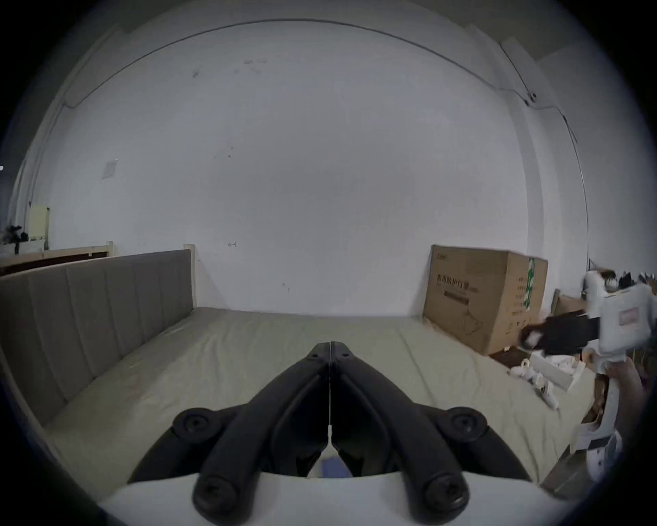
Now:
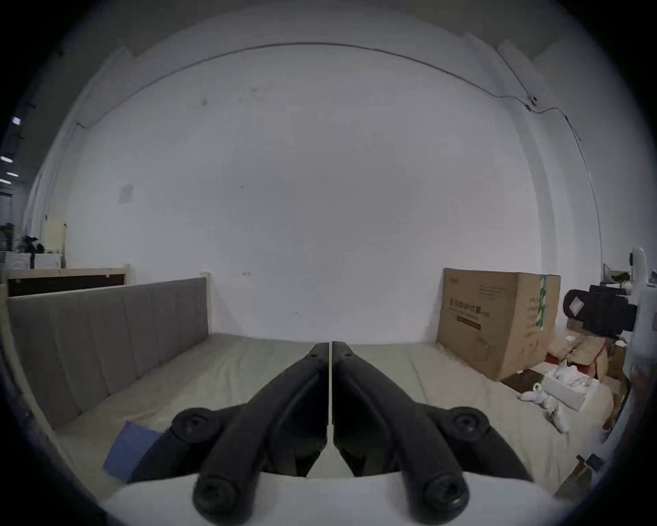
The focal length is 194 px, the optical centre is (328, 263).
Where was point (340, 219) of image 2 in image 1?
[329, 190]
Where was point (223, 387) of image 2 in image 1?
[209, 366]
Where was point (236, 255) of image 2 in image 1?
[221, 226]
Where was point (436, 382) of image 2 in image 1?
[425, 355]
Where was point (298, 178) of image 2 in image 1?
[287, 147]
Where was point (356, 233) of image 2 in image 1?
[345, 205]
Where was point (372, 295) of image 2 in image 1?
[360, 267]
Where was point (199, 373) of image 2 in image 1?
[184, 350]
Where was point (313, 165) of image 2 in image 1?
[303, 135]
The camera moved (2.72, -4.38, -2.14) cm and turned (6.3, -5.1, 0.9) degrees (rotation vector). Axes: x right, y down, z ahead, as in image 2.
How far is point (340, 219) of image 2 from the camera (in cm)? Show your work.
Match in image 1: (329, 190)
Lens distortion: small
With the camera's turn undone = (329, 190) rotated by (-6.3, 5.1, -0.9) degrees = (345, 213)
Disparity in y = 213 - 219 = -6 px, too small to triangulate
Depth ≈ 113.5 cm
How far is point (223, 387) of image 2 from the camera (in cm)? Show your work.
Match in image 1: (209, 366)
Lens distortion: too large to triangulate
Depth ≈ 56.0 cm
